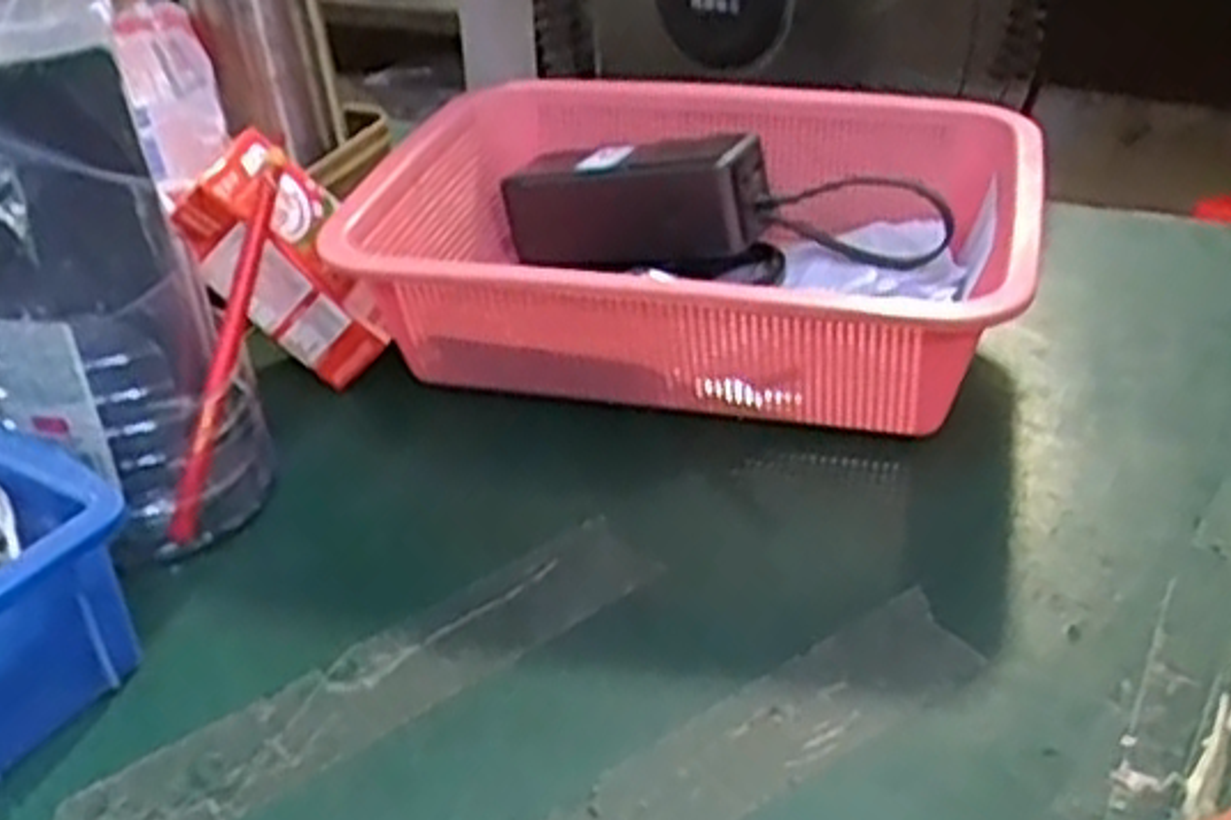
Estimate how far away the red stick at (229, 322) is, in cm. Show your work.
Endpoints: (277, 146), (180, 543)
Real size ≈ 16.2 cm
Size in pixels = √((277 − 180)² + (543 − 146)²) = 409 px
Focal length ≈ 1300 px
Distance from the camera = focal length × real size ÷ size in pixels = 1300 × 16.2 ÷ 409 = 51.5 cm
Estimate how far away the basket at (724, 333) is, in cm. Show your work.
Endpoints: (334, 213), (1039, 284)
Real size ≈ 34.1 cm
Size in pixels = √((1039 − 334)² + (284 − 213)²) = 709 px
Distance from the camera = focal length × real size ÷ size in pixels = 1300 × 34.1 ÷ 709 = 62.5 cm
